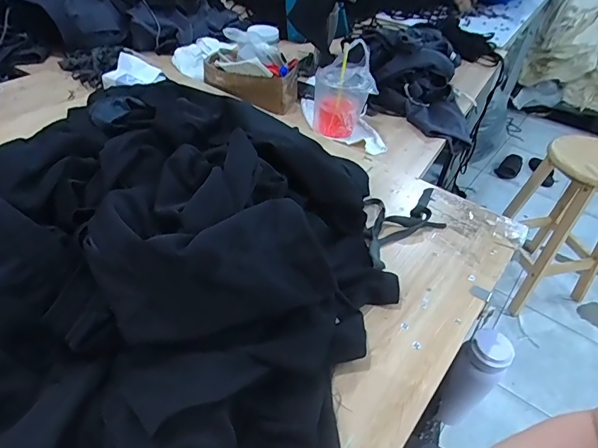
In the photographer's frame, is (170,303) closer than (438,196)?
Yes

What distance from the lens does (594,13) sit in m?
1.681

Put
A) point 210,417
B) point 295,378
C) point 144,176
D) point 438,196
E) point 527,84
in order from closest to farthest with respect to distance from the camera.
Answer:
point 210,417, point 295,378, point 144,176, point 438,196, point 527,84

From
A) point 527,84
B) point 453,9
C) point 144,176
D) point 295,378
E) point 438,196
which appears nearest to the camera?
point 295,378

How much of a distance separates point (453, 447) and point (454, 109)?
964mm

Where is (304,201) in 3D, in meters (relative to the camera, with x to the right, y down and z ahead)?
(0.008, -0.034, 0.633)

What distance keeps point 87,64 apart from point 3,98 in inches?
8.28

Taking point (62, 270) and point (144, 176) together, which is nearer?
point (62, 270)

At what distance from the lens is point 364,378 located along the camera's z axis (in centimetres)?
51.7

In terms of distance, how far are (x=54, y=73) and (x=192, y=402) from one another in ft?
3.282

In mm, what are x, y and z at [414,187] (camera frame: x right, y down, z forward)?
(223, -70, 805)

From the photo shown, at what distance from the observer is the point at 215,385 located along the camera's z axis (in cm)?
40.2

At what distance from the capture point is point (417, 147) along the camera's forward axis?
1003 millimetres

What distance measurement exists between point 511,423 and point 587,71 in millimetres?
1785

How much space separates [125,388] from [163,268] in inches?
4.63

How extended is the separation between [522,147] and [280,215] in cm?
227.4

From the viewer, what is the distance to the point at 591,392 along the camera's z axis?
1.319 m

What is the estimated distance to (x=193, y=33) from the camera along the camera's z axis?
1.274m

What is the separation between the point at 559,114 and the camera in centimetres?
240.8

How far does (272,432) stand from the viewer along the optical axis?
440 millimetres

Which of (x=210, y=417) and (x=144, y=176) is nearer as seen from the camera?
(x=210, y=417)

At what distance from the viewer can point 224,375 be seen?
41.7 cm

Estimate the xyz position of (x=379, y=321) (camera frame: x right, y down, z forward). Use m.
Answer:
(0.112, 0.136, 0.584)
